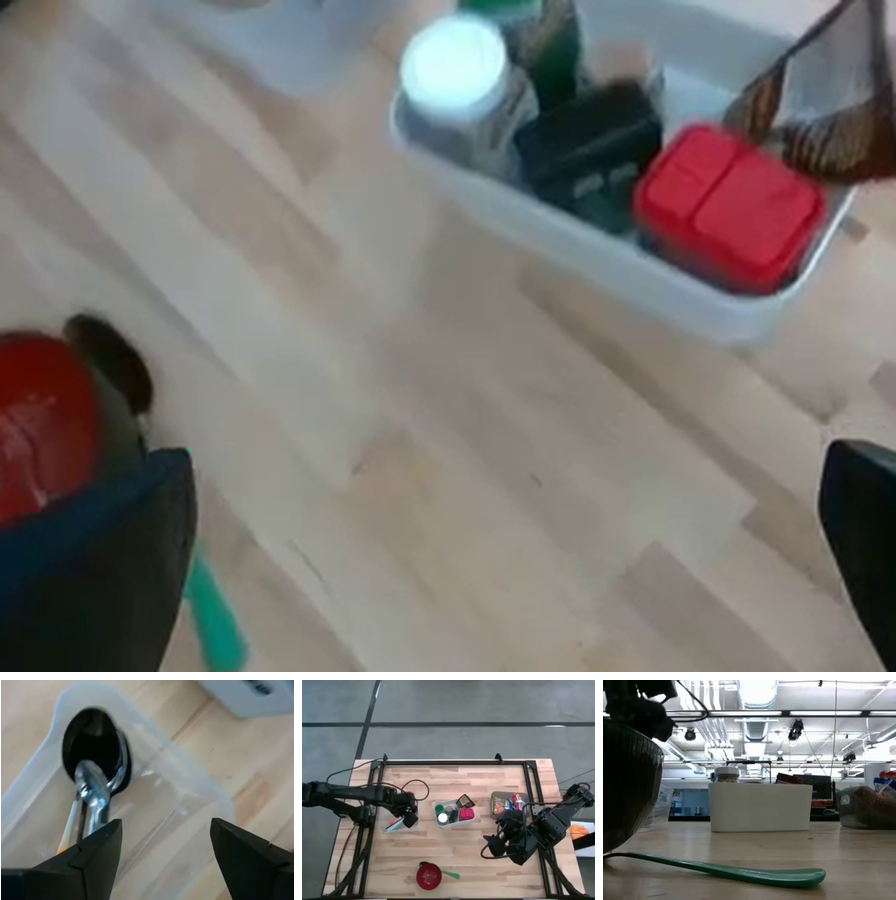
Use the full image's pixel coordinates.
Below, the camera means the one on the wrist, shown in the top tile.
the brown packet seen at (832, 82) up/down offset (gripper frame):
31 millimetres up
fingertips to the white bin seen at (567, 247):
291 millimetres
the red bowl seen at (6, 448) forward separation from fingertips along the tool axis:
295 millimetres
